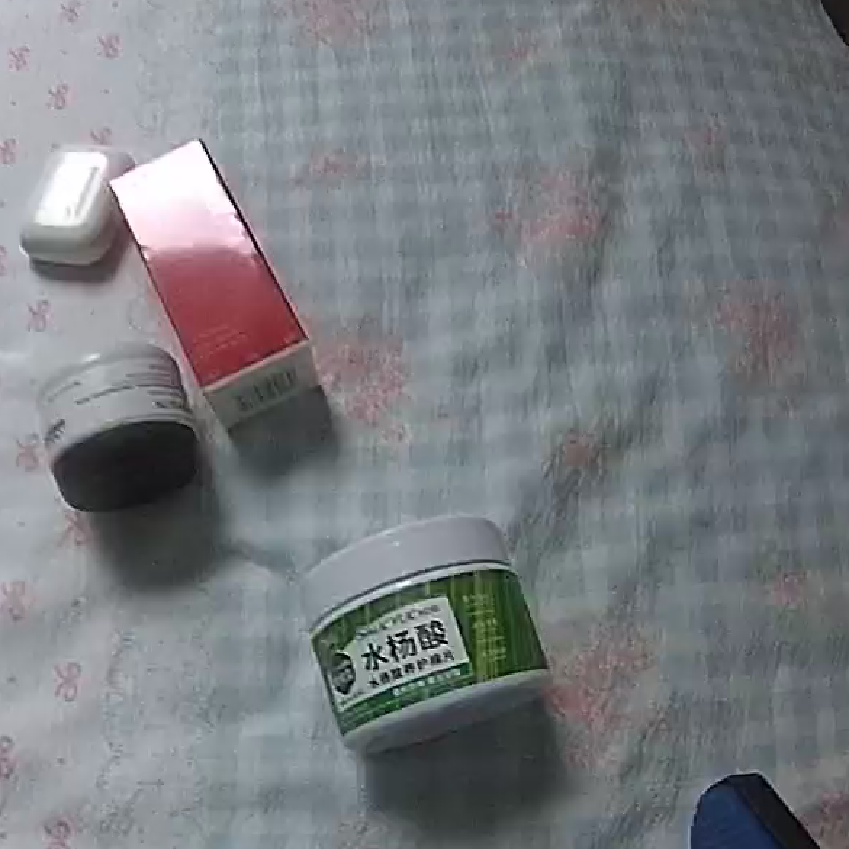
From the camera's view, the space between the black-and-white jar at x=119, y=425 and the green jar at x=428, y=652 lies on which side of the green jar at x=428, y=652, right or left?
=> left
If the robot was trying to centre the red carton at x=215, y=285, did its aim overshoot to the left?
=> no
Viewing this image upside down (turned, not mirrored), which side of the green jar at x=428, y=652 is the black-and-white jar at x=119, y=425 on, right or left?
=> right
